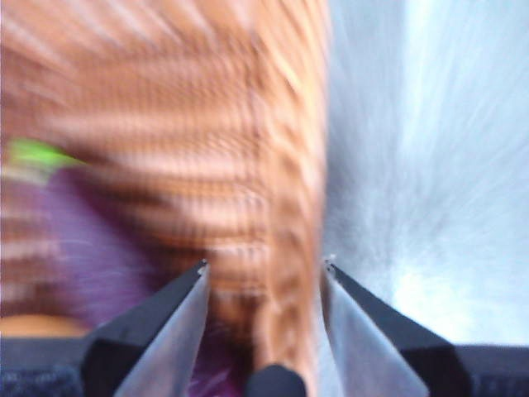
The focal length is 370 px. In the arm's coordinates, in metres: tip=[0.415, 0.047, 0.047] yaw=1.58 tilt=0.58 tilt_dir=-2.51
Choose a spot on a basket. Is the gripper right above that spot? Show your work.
Basket: at (249, 149)
Spot straight below the gripper: (276, 267)
Error right in the image ≈ -0.021 m
Error up in the image ≈ 0.050 m
Image right, in the arm's axes = (cos(yaw), sin(yaw)) = (cos(1.58), sin(1.58)) = (-0.009, 1.000)
Image up, in the arm's axes = (-sin(yaw), cos(yaw)) = (-1.000, -0.009)
Move = error right × image right + error up × image up = -0.021 × (-0.009, 1.000) + 0.050 × (-1.000, -0.009) = (-0.050, -0.021) m
Target = tip + move = (0.415, 0.047) + (-0.050, -0.021) = (0.365, 0.026) m
Length of the move = √((-0.050)² + (-0.021)²) = 0.054 m
Lined up (within 0.02 m)? 0.054 ≥ 0.02, so no
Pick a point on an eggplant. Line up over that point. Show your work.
Eggplant: at (73, 247)
Spot straight below the gripper: (276, 267)
Error right in the image ≈ -0.087 m
Error up in the image ≈ 0.005 m
Image right, in the arm's axes = (cos(yaw), sin(yaw)) = (cos(1.58), sin(1.58)) = (-0.009, 1.000)
Image up, in the arm's axes = (-sin(yaw), cos(yaw)) = (-1.000, -0.009)
Move = error right × image right + error up × image up = -0.087 × (-0.009, 1.000) + 0.005 × (-1.000, -0.009) = (-0.004, -0.087) m
Target = tip + move = (0.415, 0.047) + (-0.004, -0.087) = (0.411, -0.040) m
Length of the move = √((-0.004)² + (-0.087)²) = 0.087 m
Lined up before the move (within 0.02 m)? 0.087 ≥ 0.02, so no
